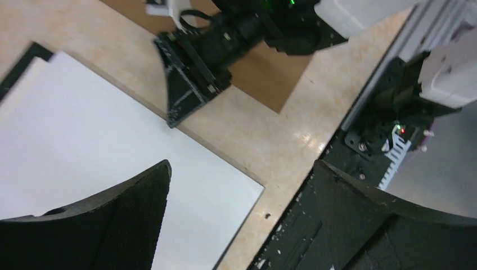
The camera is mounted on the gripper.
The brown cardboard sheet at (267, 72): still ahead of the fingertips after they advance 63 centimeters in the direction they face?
no
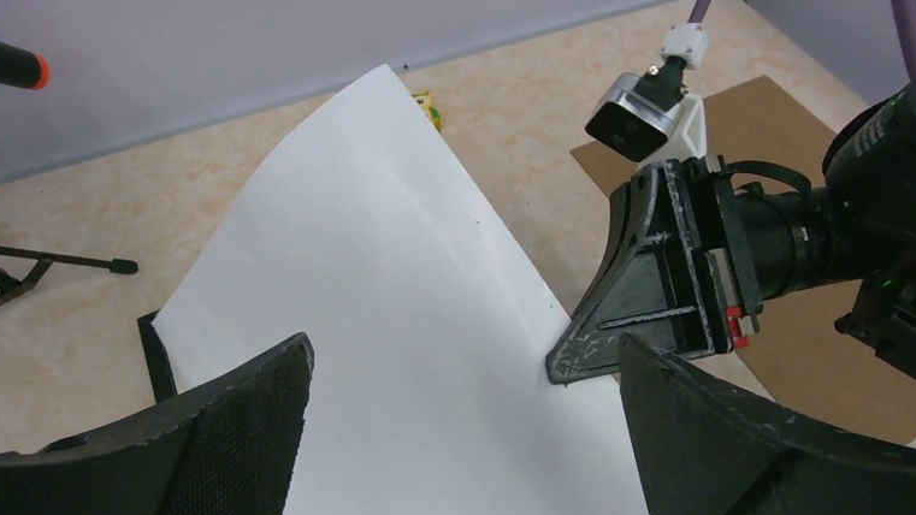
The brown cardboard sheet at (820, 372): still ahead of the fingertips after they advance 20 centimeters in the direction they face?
no
